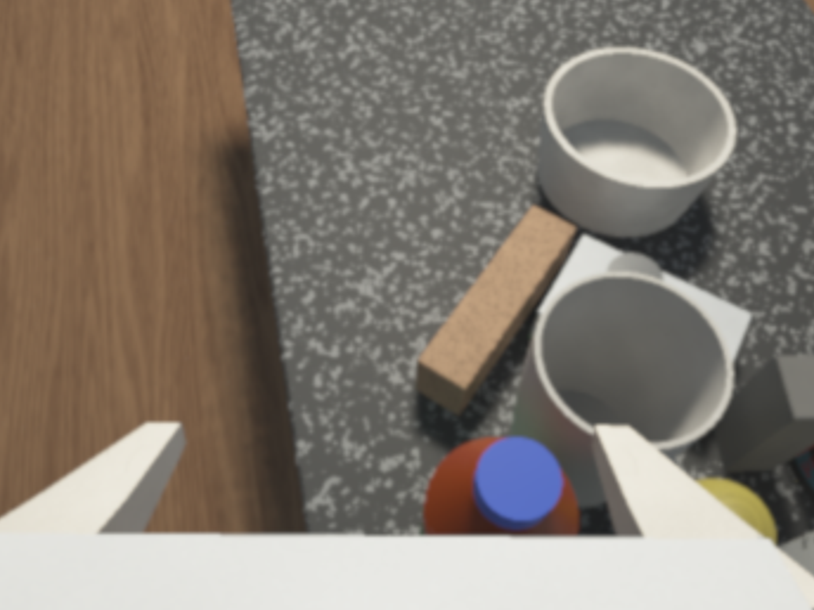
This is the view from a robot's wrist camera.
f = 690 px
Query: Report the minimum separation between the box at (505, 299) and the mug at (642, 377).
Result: 2.4 cm.
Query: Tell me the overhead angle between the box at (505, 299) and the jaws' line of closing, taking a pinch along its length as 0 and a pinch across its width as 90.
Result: 58°.
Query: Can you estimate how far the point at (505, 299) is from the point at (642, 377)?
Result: 8.9 cm.
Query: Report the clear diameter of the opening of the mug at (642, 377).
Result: 8.2 cm.
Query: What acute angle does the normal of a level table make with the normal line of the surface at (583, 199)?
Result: 83°.
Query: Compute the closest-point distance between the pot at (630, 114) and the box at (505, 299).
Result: 3.0 cm.
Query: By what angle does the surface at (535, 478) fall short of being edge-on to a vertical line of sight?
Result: 90°.
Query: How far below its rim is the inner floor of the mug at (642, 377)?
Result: 11.4 cm.
